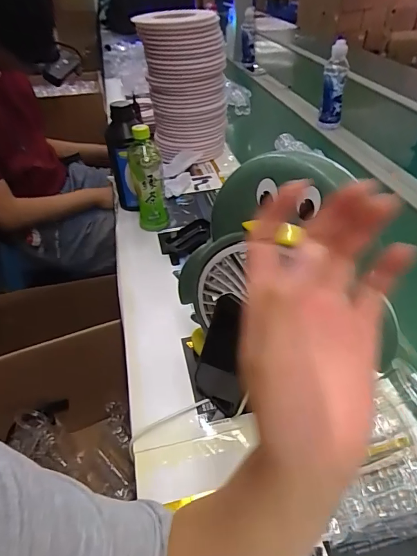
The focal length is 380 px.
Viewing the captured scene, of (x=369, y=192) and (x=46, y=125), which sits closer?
(x=369, y=192)

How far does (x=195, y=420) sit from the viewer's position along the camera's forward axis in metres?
0.477

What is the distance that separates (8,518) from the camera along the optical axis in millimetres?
232

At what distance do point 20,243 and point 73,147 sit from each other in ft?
1.387

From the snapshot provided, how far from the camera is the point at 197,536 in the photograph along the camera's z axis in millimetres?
270

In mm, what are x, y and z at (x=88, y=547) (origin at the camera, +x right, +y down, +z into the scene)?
(-81, 182, 259)

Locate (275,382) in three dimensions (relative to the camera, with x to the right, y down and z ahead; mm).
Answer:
(29, 45, 164)

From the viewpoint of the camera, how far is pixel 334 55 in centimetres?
103.8

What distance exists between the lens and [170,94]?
0.941m

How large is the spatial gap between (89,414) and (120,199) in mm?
488

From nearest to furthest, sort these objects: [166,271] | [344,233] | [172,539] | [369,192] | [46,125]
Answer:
[369,192], [344,233], [172,539], [166,271], [46,125]

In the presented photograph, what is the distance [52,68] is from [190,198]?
436 millimetres

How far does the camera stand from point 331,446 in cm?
17.2

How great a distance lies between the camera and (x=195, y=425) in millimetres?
471

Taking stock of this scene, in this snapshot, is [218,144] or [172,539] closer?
[172,539]

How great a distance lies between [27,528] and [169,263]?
51.5cm

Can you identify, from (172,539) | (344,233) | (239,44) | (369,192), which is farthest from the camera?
(239,44)

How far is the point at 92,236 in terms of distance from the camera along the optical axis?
3.673ft

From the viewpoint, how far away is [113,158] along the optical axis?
810 mm

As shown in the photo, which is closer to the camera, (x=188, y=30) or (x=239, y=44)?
(x=188, y=30)

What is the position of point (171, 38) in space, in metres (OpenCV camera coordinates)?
(-0.081, -0.525, 0.842)

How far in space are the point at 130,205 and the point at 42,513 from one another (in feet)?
2.273

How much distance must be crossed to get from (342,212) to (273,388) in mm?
90
